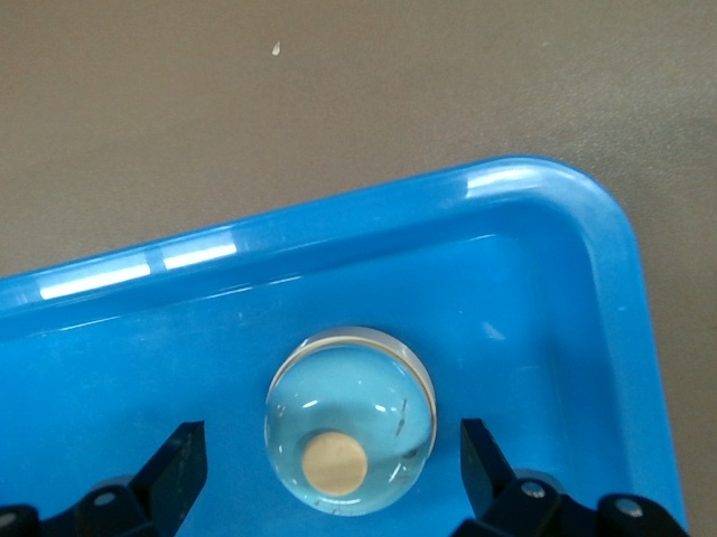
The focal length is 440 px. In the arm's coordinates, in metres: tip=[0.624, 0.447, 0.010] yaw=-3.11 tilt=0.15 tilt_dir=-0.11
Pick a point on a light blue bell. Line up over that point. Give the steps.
Light blue bell: at (350, 421)
Going straight down, the gripper lands at: (332, 427)
Error right in the image ≈ 0.011 m
Error up in the image ≈ 0.016 m
Image right, in the arm's axes = (cos(yaw), sin(yaw)) = (cos(-3.11), sin(-3.11)) = (-1.000, -0.032)
Image up, in the arm's axes = (-sin(yaw), cos(yaw)) = (0.032, -1.000)
Move = error right * image right + error up * image up = 0.011 * (-1.000, -0.032) + 0.016 * (0.032, -1.000) = (-0.010, -0.016) m
New position = tip + move = (0.624, 0.447) + (-0.010, -0.016) = (0.614, 0.431) m
Distance to move = sqrt((-0.010)^2 + (-0.016)^2) = 0.019 m
Lined up already (within 0.02 m)? 0.019 < 0.02, so yes
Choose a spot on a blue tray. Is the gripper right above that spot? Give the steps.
Blue tray: at (538, 291)
Going straight down, the gripper lands at: (332, 427)
Error right in the image ≈ 0.076 m
Error up in the image ≈ 0.052 m
Image right, in the arm's axes = (cos(yaw), sin(yaw)) = (cos(-3.11), sin(-3.11)) = (-1.000, -0.032)
Image up, in the arm's axes = (-sin(yaw), cos(yaw)) = (0.032, -1.000)
Move = error right * image right + error up * image up = 0.076 * (-1.000, -0.032) + 0.052 * (0.032, -1.000) = (-0.074, -0.054) m
New position = tip + move = (0.624, 0.447) + (-0.074, -0.054) = (0.550, 0.393) m
Distance to move = sqrt((-0.074)^2 + (-0.054)^2) = 0.092 m
Lined up (within 0.02 m)? 0.092 >= 0.02, so no
